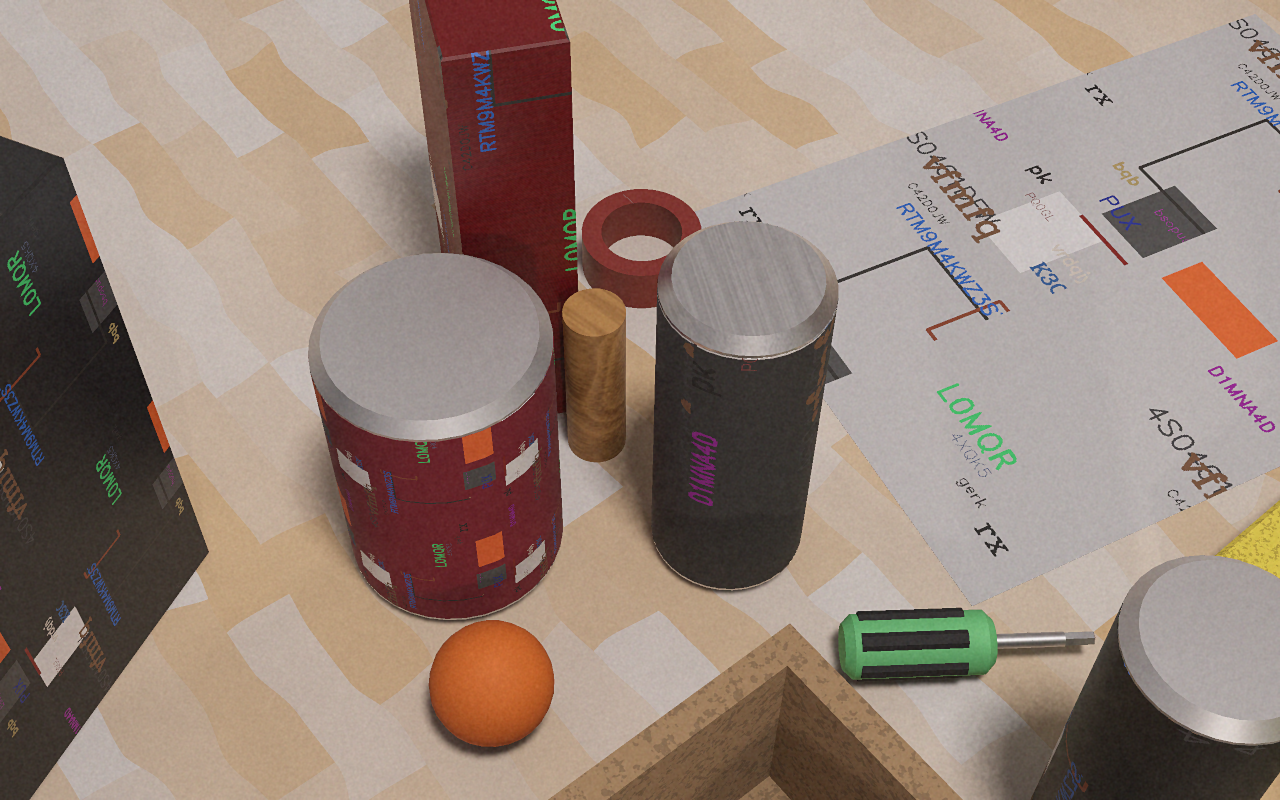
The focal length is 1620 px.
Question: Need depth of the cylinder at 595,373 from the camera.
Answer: 55.4 cm

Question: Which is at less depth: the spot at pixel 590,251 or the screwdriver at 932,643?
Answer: the screwdriver at 932,643

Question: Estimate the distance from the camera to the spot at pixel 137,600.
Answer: 53.3 cm

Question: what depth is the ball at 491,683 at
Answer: 49.7 cm

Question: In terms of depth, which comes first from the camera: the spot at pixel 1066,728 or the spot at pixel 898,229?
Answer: the spot at pixel 1066,728

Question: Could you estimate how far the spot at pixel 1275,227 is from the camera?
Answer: 67.1 cm

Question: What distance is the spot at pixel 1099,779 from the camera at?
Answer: 43.1 cm

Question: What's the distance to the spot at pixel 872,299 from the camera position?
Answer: 64.5 cm

